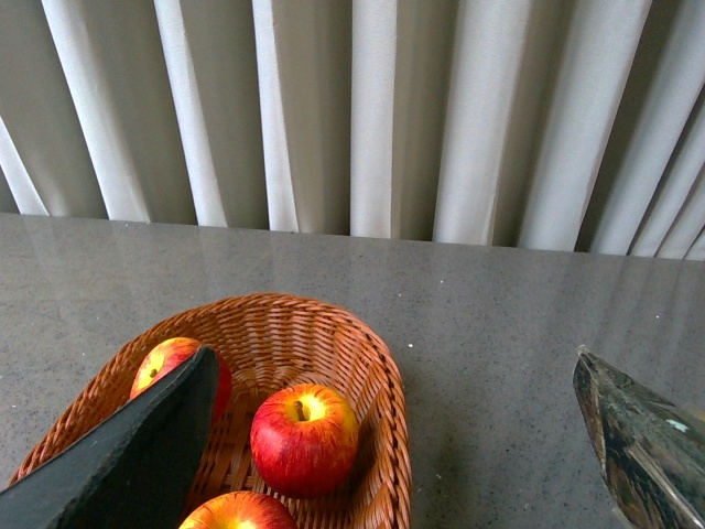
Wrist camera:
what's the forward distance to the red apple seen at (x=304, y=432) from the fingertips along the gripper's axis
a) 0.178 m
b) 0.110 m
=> b) 0.110 m
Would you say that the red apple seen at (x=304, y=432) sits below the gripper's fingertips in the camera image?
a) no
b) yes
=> b) yes
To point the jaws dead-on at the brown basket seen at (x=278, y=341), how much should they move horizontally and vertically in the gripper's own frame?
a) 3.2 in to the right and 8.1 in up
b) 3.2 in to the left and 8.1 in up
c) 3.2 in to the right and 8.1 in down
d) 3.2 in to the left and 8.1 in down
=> d) 3.2 in to the left and 8.1 in down
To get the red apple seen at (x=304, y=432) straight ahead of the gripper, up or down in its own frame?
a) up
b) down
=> b) down
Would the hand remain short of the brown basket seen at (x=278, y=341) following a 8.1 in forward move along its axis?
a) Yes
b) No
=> a) Yes
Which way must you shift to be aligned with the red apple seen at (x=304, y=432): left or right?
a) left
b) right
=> a) left
